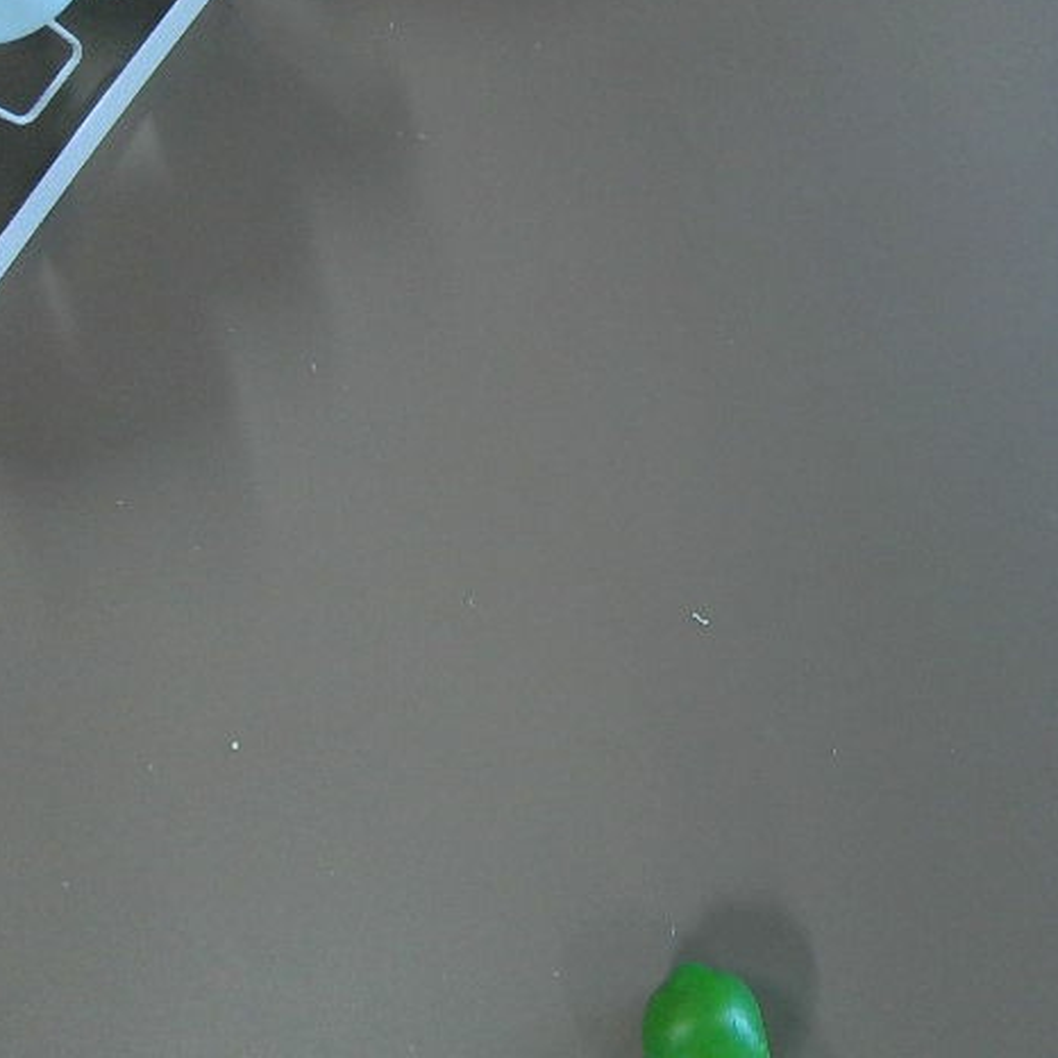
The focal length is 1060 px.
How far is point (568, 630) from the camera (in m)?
0.45
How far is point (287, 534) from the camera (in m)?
0.46
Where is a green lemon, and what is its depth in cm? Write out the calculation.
Position in the image: (702, 1013)
Opposite edges: (648, 1010), (757, 1010)
Size in the image = 757 - 648 = 109 px
Real size ~ 4.3 cm
Depth = focal length * real size / size in the image = 1060 * 4.3 / 109 = 41.8 cm
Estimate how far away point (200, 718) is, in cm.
45.6
